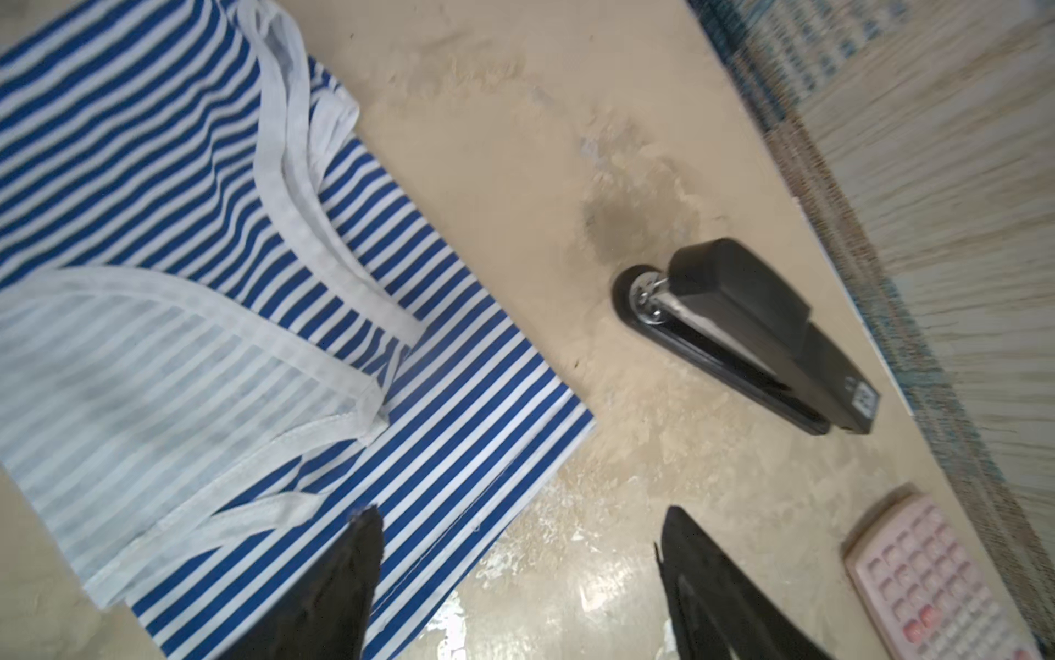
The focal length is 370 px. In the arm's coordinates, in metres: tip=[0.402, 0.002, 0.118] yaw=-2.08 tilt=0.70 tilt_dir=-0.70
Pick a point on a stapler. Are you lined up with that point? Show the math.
Stapler: at (758, 338)
Where the gripper would land if lowered straight down: (493, 478)
Offset right in the picture ≈ 0.117 m
Offset up in the picture ≈ 0.063 m
Picture right, in the arm's axes = (cos(yaw), sin(yaw)) = (cos(-2.08), sin(-2.08)) = (-0.487, -0.873)
Picture up, in the arm's axes = (-sin(yaw), cos(yaw)) = (0.873, -0.487)
Move = offset right · picture right + offset up · picture up = 0.117 · (-0.487, -0.873) + 0.063 · (0.873, -0.487) = (-0.002, -0.133) m
Goal = tip + move = (0.402, 0.002) + (-0.002, -0.133) = (0.400, -0.131) m
Length of the move = √((-0.002)² + (-0.133)²) = 0.133 m
Lined up (within 0.02 m)? 0.133 ≥ 0.02, so no
